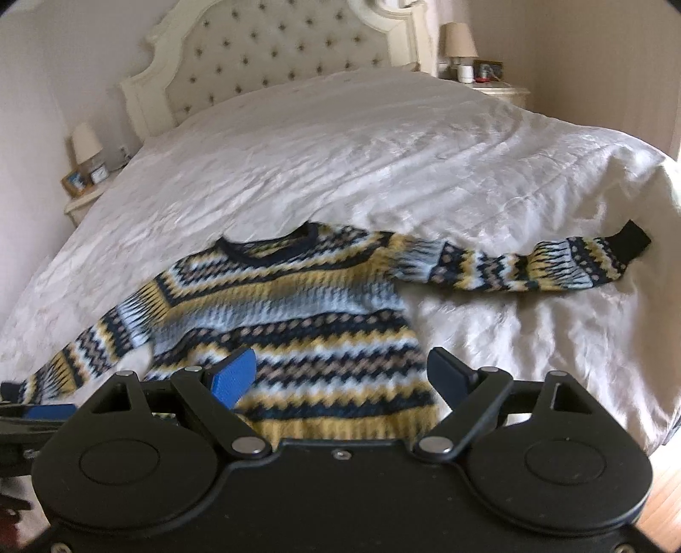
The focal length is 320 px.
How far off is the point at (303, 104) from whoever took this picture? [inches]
roughly 45.6 in
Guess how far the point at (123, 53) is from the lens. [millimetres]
roughly 1034 mm
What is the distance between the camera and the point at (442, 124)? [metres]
roughly 0.847 m
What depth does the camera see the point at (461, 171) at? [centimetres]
roughly 61.0 cm
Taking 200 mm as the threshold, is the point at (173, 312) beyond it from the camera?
yes
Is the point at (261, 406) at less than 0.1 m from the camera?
no
